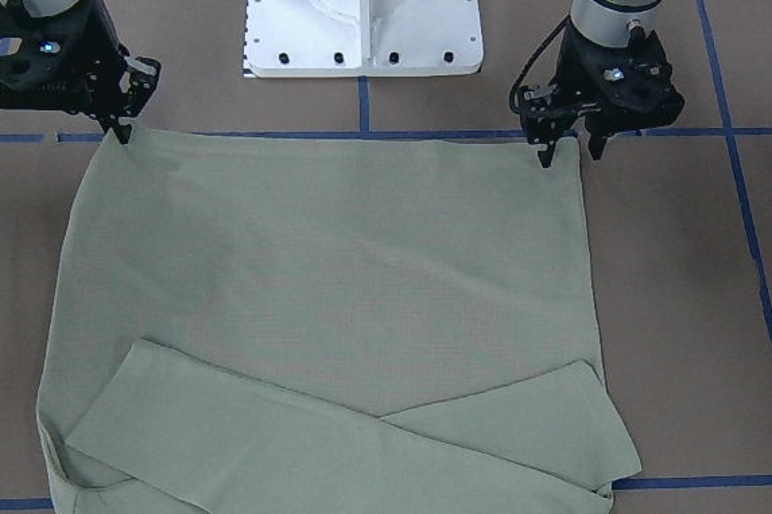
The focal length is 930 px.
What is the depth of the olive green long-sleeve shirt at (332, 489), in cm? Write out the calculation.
Opposite edges: (42, 489), (621, 489)
Physical size ≈ 51.0 cm
Size in pixels = 621 − 42 = 579 px
Distance from the camera = focal length × physical size / size in pixels = 930 × 51.0 / 579 = 81.9 cm
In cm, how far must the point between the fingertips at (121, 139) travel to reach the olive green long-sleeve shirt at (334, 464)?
39.0
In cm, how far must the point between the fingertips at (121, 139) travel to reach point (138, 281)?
14.2
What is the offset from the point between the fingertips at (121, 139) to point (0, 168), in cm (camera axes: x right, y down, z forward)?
-14.2, 1.9, 4.7
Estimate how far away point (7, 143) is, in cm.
97.2
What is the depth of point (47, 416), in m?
0.845
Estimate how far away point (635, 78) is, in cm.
80.6
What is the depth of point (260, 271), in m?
0.922
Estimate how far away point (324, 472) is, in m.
0.838
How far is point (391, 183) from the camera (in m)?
0.973
